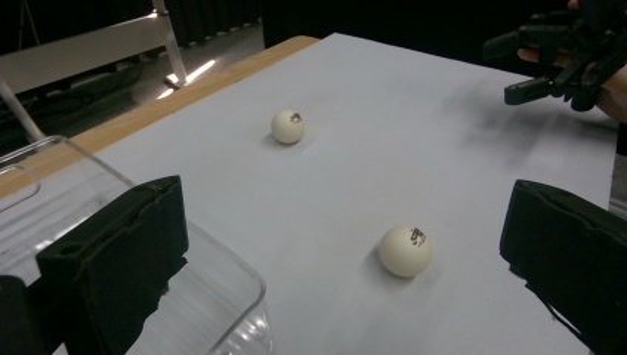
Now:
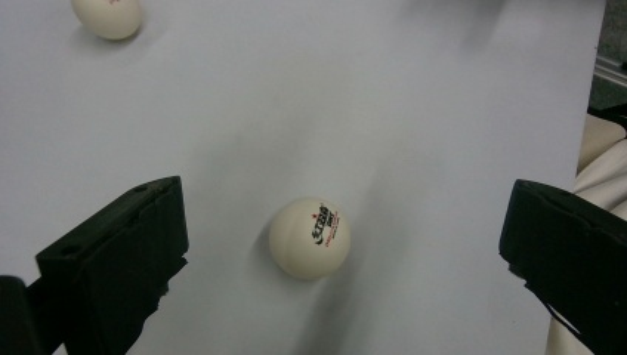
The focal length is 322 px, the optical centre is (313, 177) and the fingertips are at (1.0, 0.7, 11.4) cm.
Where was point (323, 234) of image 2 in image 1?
[417, 239]
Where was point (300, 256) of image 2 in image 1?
[402, 254]
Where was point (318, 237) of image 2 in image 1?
[414, 240]
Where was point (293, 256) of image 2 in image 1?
[397, 256]
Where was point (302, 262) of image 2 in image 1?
[402, 257]
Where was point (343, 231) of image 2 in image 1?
[429, 243]
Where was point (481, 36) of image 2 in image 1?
[519, 159]
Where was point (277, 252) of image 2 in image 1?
[384, 254]
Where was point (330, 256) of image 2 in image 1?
[421, 255]
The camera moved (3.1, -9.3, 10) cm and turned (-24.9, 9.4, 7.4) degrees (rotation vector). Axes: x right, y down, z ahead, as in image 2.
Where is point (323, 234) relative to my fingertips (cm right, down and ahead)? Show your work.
Match in image 1: (417, 239)
Lens distortion: small
Corrected for the turn = (417, 239) rotated by (24.9, -9.4, -7.4) degrees = (360, 87)
Shift in y = 87 - 234 = -147 px
Pixels from centre = 87 - 177 = -90 px
Depth = (focal length * move down - pixels from centre * move ahead) / shift = (322 * (-9.3) - (-90) * 10) / (-147) = (-2994.6 - (-900)) / (-147) = -2094.6 / (-147) = 14.2 cm
Right of the camera = (x - centre x) * depth / focal length = (323 - 313) * 14.2 / 322 = 0.4 cm
Down from the camera = (y - centre y) * depth / focal length = (234 - 177) * 14.2 / 322 = 2.5 cm
From the fingertips = (right, down, depth) - fingertips = (0.4, 2.5, 14.2) - (1.0, 0.7, 11.4) = (-0.6, 1.8, 2.8) cm
Between the fingers? no
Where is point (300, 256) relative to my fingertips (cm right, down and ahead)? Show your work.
Match in image 1: (402, 254)
Lens distortion: small
Corrected for the turn = (402, 254) rotated by (24.9, -9.4, -7.4) degrees = (346, 103)
Shift in y = 103 - 256 = -153 px
Pixels from centre = 103 - 177 = -74 px
Depth = (focal length * move down - pixels from centre * move ahead) / shift = (322 * (-9.3) - (-74) * 10) / (-153) = (-2994.6 - (-740)) / (-153) = -2254.6 / (-153) = 14.7 cm
Right of the camera = (x - centre x) * depth / focal length = (300 - 313) * 14.7 / 322 = -0.6 cm
Down from the camera = (y - centre y) * depth / focal length = (256 - 177) * 14.7 / 322 = 3.6 cm
From the fingertips = (right, down, depth) - fingertips = (-0.6, 3.6, 14.7) - (1.0, 0.7, 11.4) = (-1.6, 2.9, 3.3) cm
Between the fingers? no
